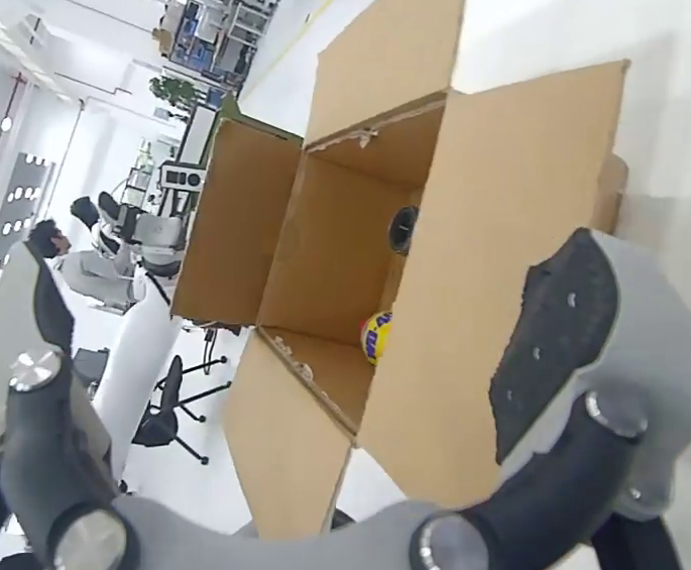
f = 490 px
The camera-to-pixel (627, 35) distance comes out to 39 centimeters.
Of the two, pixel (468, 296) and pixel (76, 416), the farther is pixel (468, 296).
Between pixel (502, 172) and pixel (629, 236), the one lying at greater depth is pixel (629, 236).
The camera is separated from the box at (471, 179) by 28 centimeters.
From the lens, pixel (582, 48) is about 43 centimeters away.
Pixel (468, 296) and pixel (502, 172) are 7 centimeters apart.
